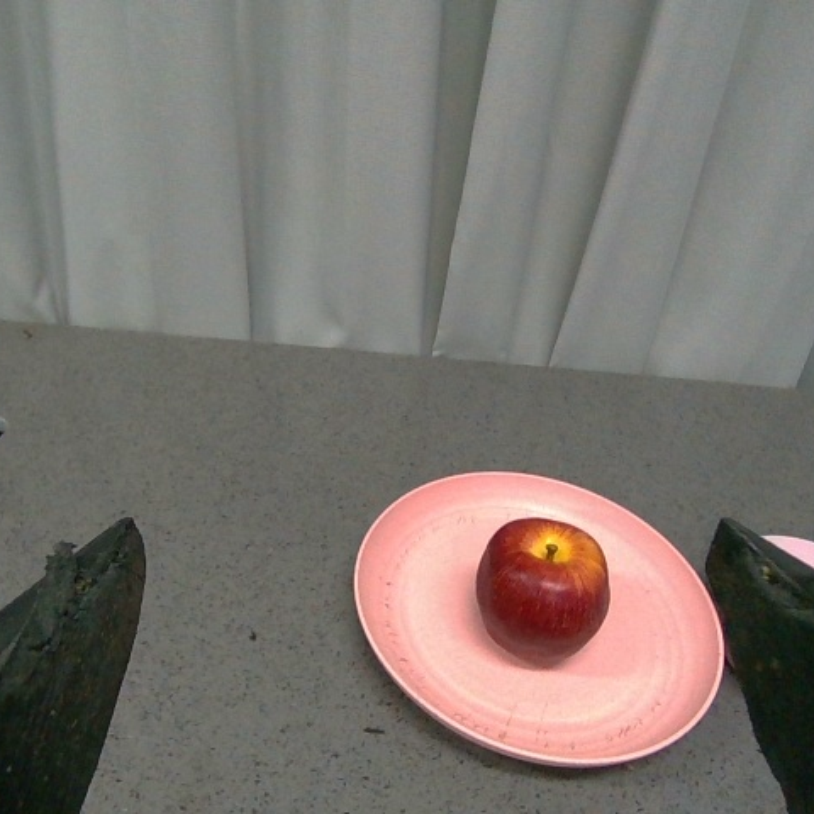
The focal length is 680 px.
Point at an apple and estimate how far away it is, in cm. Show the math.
Position in the image: (540, 580)
Edges: (532, 661), (552, 520)
Size in pixels = √((552 - 532)² + (661 - 520)²) = 142 px
Actual size ≈ 8.3 cm
Depth = focal length × actual size / size in pixels = 680 × 8.3 / 142 = 39.7 cm
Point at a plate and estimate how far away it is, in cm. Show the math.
Position in the image: (635, 691)
Edges: (367, 534), (708, 704)
Size in pixels = √((708 - 367)² + (704 - 534)²) = 381 px
Actual size ≈ 22.4 cm
Depth = focal length × actual size / size in pixels = 680 × 22.4 / 381 = 40.0 cm
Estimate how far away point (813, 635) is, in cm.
7.8
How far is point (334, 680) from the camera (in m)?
0.399
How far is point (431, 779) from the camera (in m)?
0.354
